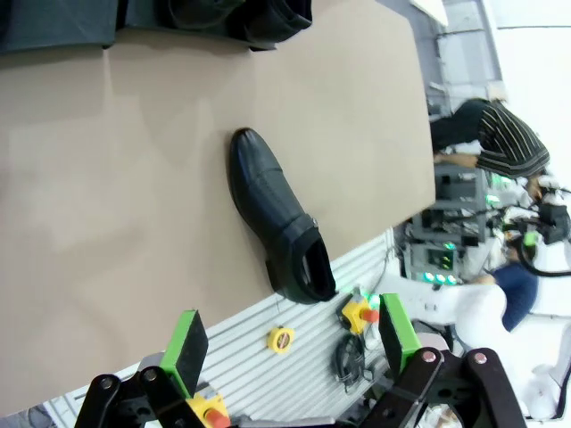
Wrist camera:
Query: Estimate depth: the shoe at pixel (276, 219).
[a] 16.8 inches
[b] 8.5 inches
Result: a
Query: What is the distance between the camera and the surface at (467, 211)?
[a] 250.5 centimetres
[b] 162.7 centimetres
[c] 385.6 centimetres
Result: a
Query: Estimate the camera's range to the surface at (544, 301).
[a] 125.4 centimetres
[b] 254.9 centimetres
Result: b
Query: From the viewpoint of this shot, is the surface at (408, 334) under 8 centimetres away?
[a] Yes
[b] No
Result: b
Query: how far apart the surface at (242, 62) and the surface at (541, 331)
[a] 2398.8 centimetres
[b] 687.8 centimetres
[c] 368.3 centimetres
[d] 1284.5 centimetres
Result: c
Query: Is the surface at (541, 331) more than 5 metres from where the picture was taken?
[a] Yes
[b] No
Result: b
